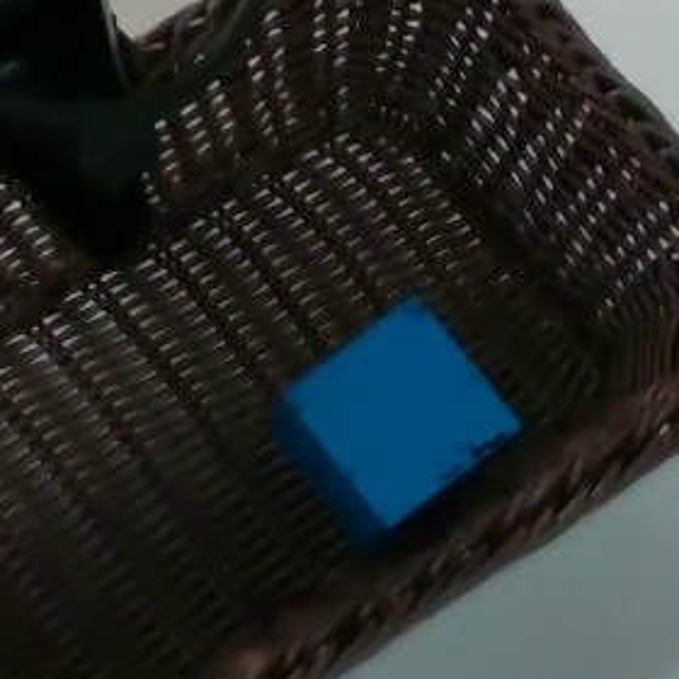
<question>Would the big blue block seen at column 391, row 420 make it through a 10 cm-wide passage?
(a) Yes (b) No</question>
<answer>(a) Yes</answer>
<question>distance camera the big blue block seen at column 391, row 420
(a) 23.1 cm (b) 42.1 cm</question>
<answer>(b) 42.1 cm</answer>
